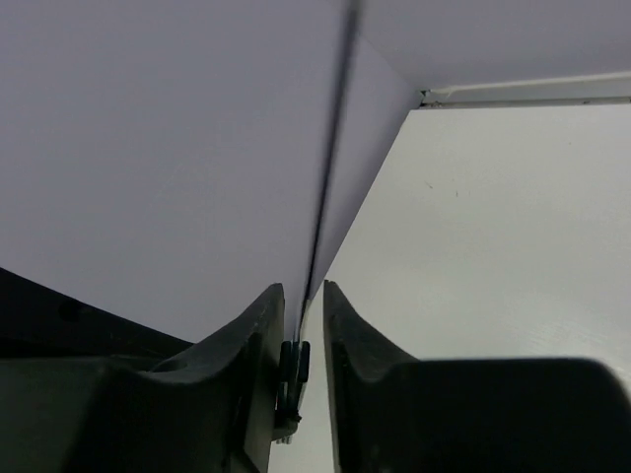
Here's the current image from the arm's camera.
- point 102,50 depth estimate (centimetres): 47
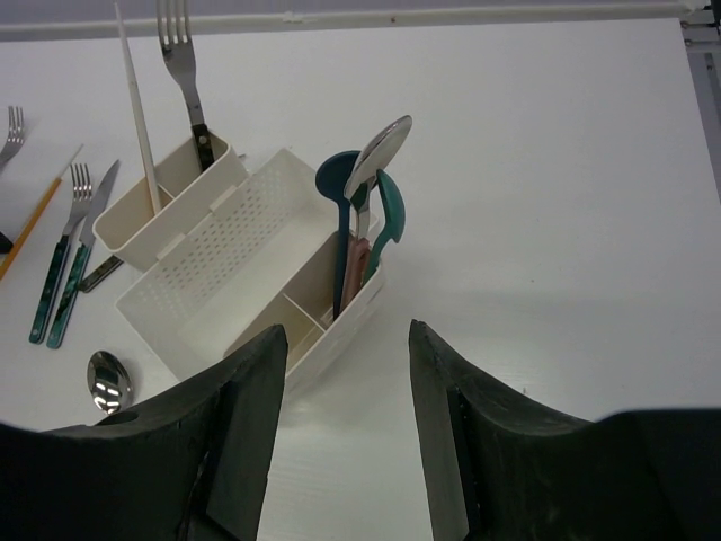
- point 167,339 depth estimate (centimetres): 41
